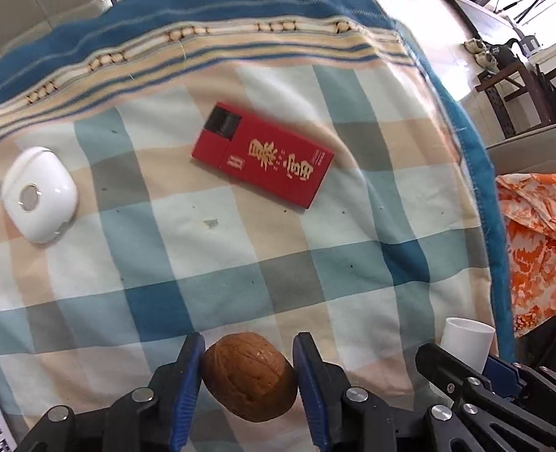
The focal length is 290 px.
(1) Hey, which is nearer the camera, the brown walnut at column 250, row 381 or the white cup at column 467, row 342? Tell me briefly.
Solution: The brown walnut sits closer.
(2) Hey, which is nearer the camera, the white oval case at column 39, row 201 or pixel column 494, row 227? Tell me briefly.
Solution: The white oval case at column 39, row 201 sits closer.
(3) Hey, which is nearer the camera, the checked quilt at column 170, row 274 or pixel column 491, row 305? Tell me briefly.
Solution: The checked quilt at column 170, row 274 sits closer.
(4) Hey, which is nearer the camera, the red box at column 263, row 159 or pixel column 347, row 423? Tell me briefly.
Solution: Pixel column 347, row 423 sits closer.
(5) Hey, which is nearer the camera, pixel column 264, row 286 or pixel column 178, row 432? Tell me briefly.
Solution: Pixel column 178, row 432 sits closer.
(6) Kindly provide the distance between the red box at column 263, row 159 and pixel column 128, row 294. Measure in centimetres. Tell me briefly.
Solution: Estimated: 9.9 cm.
